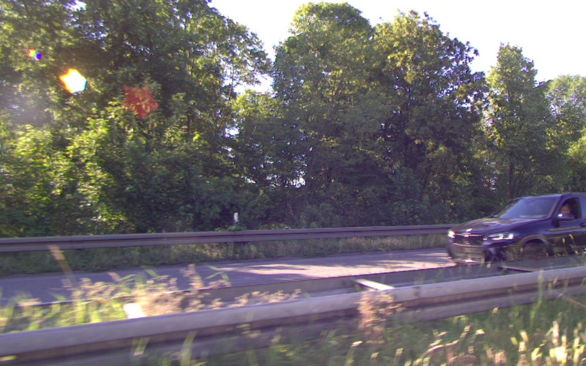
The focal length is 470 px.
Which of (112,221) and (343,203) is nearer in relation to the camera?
(112,221)

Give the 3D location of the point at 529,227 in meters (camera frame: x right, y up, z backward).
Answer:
(4.76, -0.86, -9.09)

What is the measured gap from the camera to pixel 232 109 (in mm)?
41407

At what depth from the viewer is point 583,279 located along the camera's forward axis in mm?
4811

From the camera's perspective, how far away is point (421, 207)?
65.0 ft

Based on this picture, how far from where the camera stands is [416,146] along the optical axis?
26082 mm

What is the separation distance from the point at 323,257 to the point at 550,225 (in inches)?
234

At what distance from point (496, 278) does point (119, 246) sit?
34.2ft

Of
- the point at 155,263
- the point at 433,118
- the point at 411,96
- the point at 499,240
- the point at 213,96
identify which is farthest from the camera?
the point at 213,96

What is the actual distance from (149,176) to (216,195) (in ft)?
7.66

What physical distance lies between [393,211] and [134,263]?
10.8 m

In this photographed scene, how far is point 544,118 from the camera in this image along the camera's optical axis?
71.5 feet

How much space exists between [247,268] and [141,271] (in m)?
2.30

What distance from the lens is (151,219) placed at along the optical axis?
624 inches

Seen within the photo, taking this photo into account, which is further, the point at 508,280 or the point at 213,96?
the point at 213,96

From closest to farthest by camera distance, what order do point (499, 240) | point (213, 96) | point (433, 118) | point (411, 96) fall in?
1. point (499, 240)
2. point (433, 118)
3. point (411, 96)
4. point (213, 96)

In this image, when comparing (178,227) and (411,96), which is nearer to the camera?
(178,227)

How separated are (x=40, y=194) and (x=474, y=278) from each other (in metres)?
13.9

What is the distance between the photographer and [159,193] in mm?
15851

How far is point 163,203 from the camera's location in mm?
16220

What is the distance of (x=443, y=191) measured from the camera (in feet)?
71.4

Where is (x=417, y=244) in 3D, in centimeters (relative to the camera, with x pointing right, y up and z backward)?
(421, -202, -1564)

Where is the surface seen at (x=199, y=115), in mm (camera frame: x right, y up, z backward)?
(-7609, 5374, -39969)
